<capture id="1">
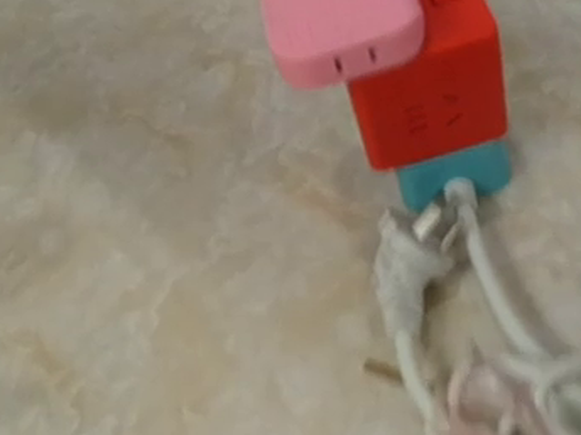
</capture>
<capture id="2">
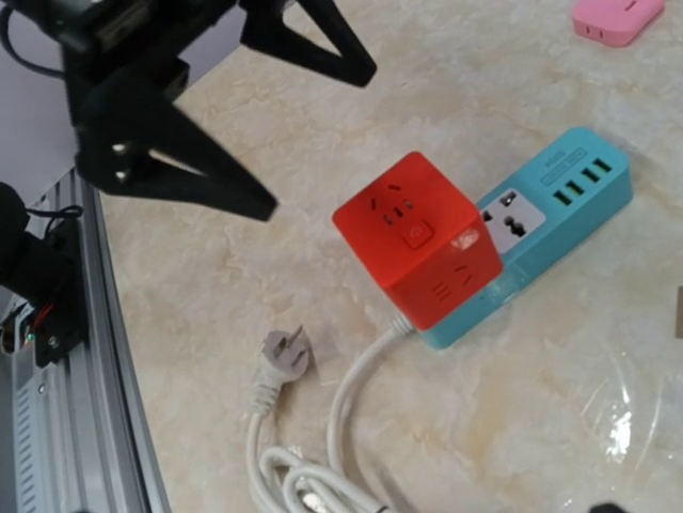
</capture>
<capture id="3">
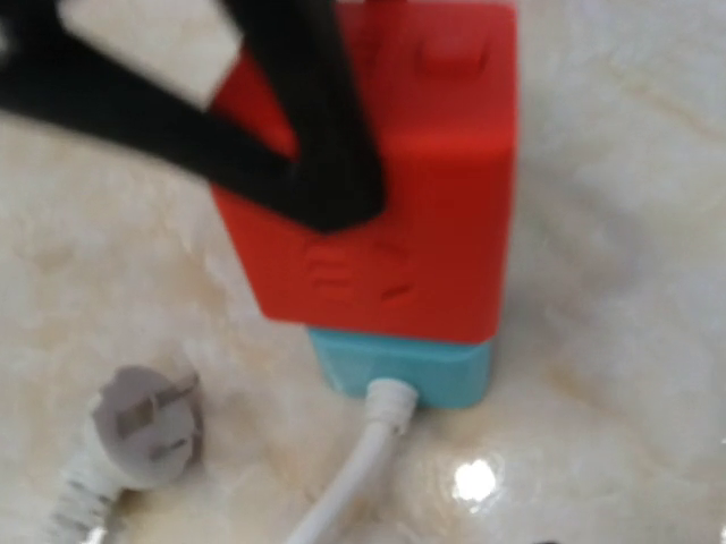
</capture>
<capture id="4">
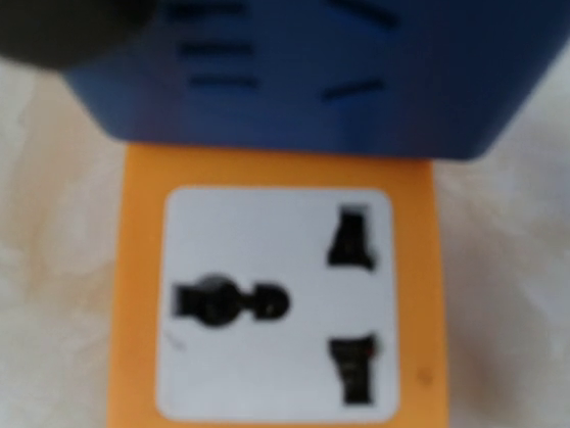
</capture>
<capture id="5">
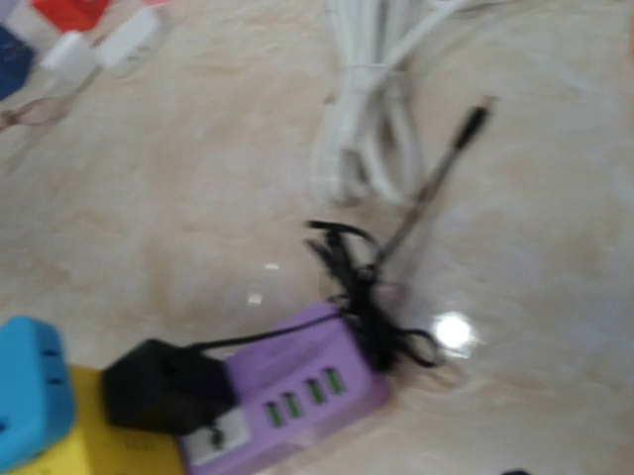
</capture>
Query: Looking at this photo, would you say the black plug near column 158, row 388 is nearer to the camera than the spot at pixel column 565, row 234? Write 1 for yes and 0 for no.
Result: 1
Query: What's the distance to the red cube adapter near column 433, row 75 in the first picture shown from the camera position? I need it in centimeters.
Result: 31.1 centimeters
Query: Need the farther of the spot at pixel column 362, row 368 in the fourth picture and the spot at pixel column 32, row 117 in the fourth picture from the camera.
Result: the spot at pixel column 32, row 117 in the fourth picture
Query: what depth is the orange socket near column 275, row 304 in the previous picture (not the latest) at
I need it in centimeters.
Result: 7.3 centimeters
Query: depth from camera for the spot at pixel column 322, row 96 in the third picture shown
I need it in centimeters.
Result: 7.8 centimeters
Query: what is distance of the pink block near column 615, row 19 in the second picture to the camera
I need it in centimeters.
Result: 36.3 centimeters
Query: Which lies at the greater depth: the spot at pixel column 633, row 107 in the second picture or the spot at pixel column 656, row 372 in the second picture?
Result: the spot at pixel column 633, row 107 in the second picture
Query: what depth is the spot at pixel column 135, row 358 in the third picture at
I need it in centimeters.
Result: 18.9 centimeters
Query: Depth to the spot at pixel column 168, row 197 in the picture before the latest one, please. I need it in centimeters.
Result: 7.5 centimeters
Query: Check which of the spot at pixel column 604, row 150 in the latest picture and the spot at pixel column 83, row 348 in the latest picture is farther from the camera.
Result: the spot at pixel column 83, row 348 in the latest picture
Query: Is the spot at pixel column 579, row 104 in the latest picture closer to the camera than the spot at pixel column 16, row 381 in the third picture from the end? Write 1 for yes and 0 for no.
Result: 0
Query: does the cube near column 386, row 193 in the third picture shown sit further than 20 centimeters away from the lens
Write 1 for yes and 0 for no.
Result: 0
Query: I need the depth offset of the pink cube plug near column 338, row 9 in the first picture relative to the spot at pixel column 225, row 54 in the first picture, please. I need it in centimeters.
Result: -17.5 centimeters
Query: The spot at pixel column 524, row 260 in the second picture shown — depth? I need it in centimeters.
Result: 29.4 centimeters
